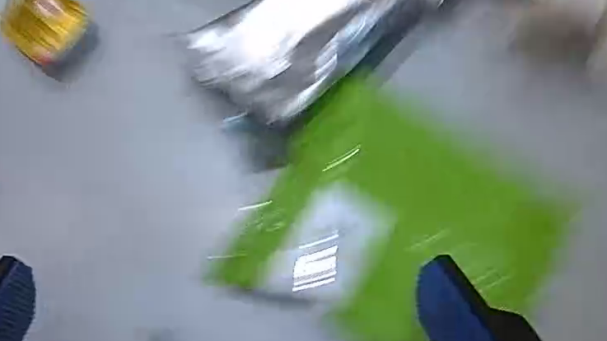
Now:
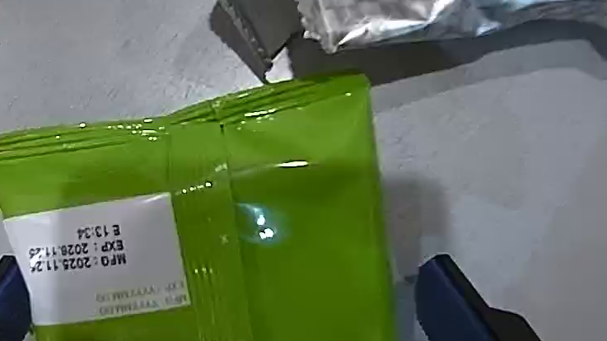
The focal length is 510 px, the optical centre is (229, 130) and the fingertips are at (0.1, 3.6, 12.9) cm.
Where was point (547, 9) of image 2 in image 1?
[384, 23]
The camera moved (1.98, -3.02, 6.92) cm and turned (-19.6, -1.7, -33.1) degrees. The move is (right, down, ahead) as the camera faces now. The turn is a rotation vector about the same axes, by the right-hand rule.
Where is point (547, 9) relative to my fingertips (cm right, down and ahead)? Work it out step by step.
Match in image 1: (384, 23)
Lens distortion: too large to triangulate
Depth ≈ 11.0 cm
Right of the camera ≈ 8.2 cm
Down from the camera ≈ -3.1 cm
From the fingertips = (right, down, depth) − fingertips = (8.2, -3.1, 11.0) − (0.1, 3.6, 12.9) = (8.1, -6.7, -1.9) cm
Would closing now pinch that exact spot? no
